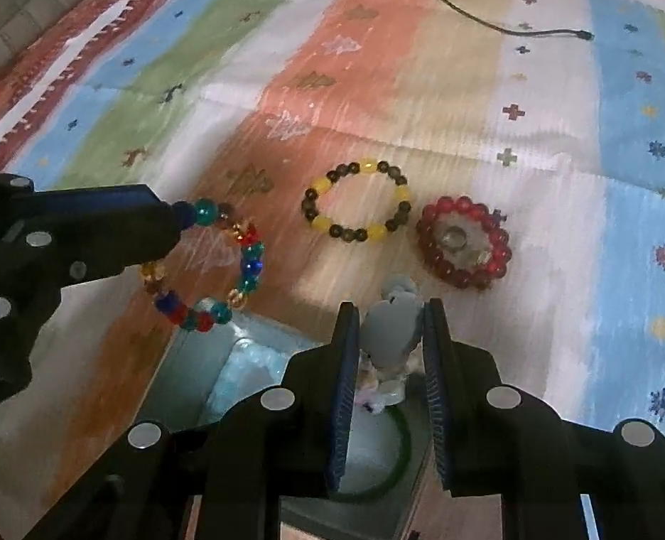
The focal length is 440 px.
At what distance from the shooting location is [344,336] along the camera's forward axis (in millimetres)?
105

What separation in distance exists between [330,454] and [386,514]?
0.182 meters

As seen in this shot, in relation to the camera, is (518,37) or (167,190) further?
(518,37)

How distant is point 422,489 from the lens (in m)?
0.224

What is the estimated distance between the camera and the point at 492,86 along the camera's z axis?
1.200 feet

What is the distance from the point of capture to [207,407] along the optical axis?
0.851 feet

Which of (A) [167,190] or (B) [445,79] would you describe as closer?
(A) [167,190]

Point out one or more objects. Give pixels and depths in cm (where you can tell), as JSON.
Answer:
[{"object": "green bangle", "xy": [393, 475]}, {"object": "pale grey-white bead bracelet", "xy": [391, 331]}, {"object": "open grey jewelry box", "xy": [356, 523], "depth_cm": 22.0}]

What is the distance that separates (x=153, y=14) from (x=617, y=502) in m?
0.701

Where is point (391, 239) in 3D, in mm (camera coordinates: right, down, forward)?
(42, -22, 308)

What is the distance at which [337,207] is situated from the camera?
325 mm

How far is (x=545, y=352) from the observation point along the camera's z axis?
24.9 centimetres

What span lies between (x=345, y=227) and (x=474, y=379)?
23.7 cm

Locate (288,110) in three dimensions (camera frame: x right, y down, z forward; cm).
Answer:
(-4.3, -14.3, 37.8)

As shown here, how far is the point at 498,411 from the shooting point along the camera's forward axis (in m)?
0.074

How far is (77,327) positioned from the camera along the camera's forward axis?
0.963 feet

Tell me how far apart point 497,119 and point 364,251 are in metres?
0.173

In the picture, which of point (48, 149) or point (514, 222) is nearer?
point (514, 222)
